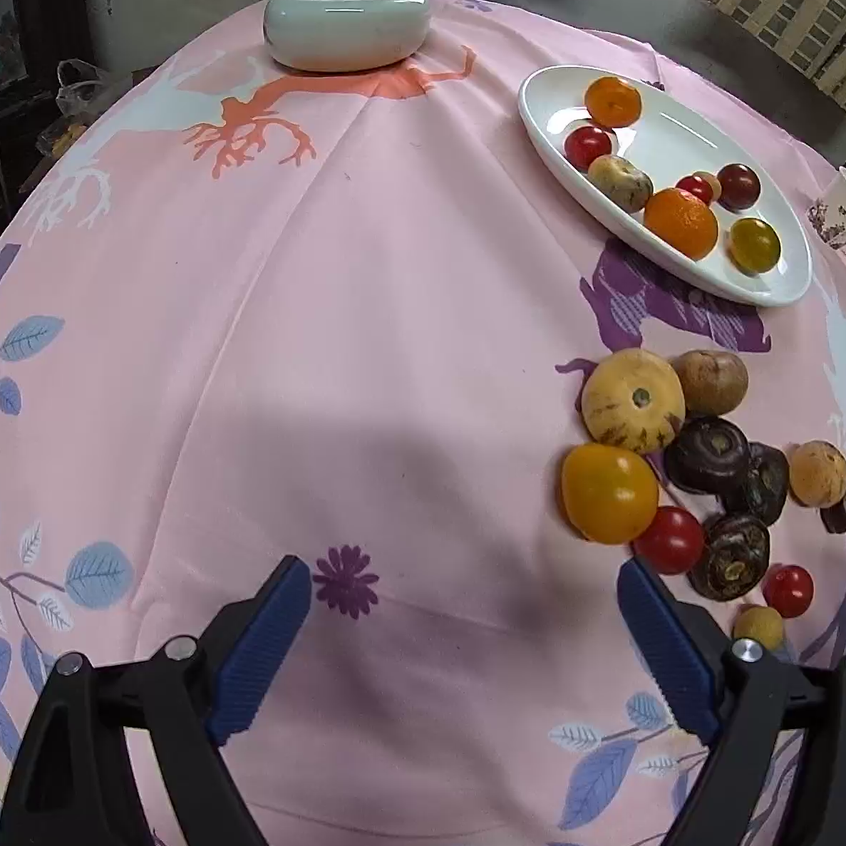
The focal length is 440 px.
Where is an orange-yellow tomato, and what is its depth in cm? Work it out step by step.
Pixel: (611, 491)
Endpoints: (600, 542), (616, 446)
Size in pixels = sqrt((616 - 600)^2 + (542 - 446)^2) = 97 px
Actual size: about 3.8 cm
Distance = focal length * actual size / size in pixels = 440 * 3.8 / 97 = 17.2 cm
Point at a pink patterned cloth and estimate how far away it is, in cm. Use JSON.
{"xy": [313, 317], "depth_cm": 18.1}
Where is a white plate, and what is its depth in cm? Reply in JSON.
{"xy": [670, 143], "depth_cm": 28.6}
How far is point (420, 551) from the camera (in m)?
0.165
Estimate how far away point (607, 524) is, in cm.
16.0
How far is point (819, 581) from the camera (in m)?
0.202
